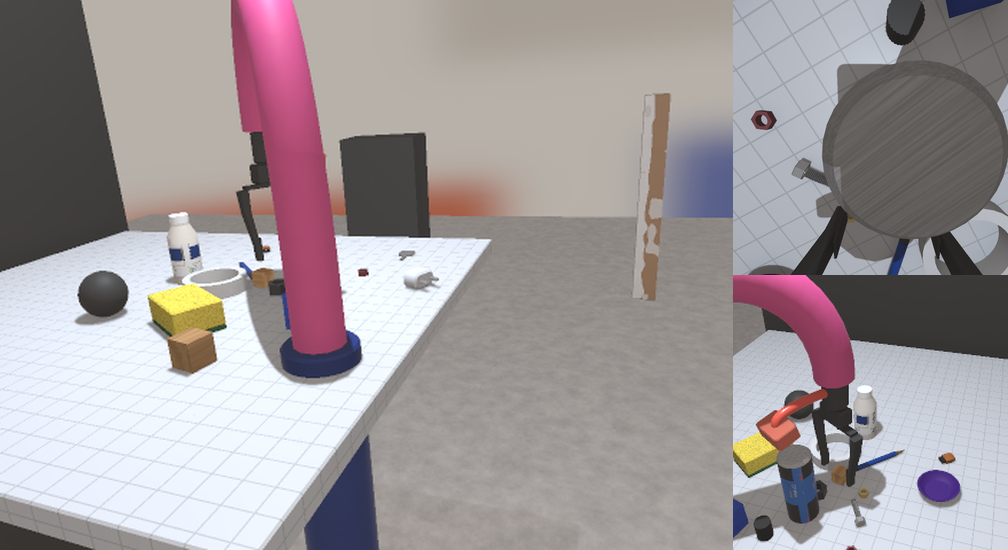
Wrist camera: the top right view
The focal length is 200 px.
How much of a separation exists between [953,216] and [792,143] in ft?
0.563

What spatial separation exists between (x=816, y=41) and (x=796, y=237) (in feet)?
0.646

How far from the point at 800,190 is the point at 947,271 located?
0.176 meters

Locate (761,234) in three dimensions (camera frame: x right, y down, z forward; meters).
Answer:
(-0.115, 0.102, 0.219)

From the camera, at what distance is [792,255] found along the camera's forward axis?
22.3 cm

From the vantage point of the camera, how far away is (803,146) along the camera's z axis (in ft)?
0.637

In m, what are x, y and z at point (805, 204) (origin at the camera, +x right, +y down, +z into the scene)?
(-0.066, 0.068, 0.208)

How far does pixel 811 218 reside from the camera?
211 millimetres

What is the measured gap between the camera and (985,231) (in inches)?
8.02

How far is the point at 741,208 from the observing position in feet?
0.700

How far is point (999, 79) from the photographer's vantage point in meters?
0.169

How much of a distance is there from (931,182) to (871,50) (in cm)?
14.8

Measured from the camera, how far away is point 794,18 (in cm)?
17.0

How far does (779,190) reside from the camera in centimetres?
20.6

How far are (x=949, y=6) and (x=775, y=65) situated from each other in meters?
0.154

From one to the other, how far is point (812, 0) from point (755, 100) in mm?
99

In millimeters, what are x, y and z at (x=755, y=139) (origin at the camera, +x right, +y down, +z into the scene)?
(-108, 2, 196)

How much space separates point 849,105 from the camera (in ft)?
0.163
